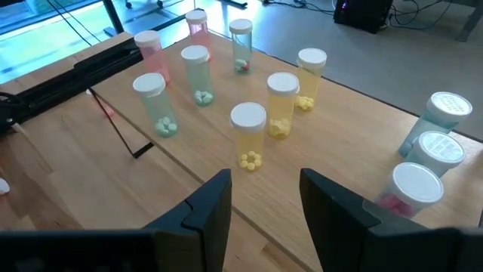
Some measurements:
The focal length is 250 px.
> If the pink bottles at (148, 50) slid steadily rightward across the picture while the blue-grey bottles at (438, 147) stayed put, would their side-to-side gap shrink at first?
yes
> If the arm must stay on the far side of the blue-grey bottles at (438, 147) from the pale green bottles at (155, 104), which side of the blue-grey bottles at (438, 147) should it be on, right or left?
right
> With equal real widths, which would appear narrower in the image: the pink bottles at (148, 50) or the blue-grey bottles at (438, 147)?
the pink bottles
> To reach the pink bottles at (148, 50) from the image centre, should the gripper move away from or towards the image's left edge?
towards
> If a banner gradually covered the image from the top down, which of the pink bottles at (148, 50) or the blue-grey bottles at (438, 147) would be hidden first?
the pink bottles
> If you convert top-origin pixel y to y-up coordinates using y' = height - y, which has the larger y', the pink bottles at (148, 50) or the blue-grey bottles at (438, 147)?
the pink bottles
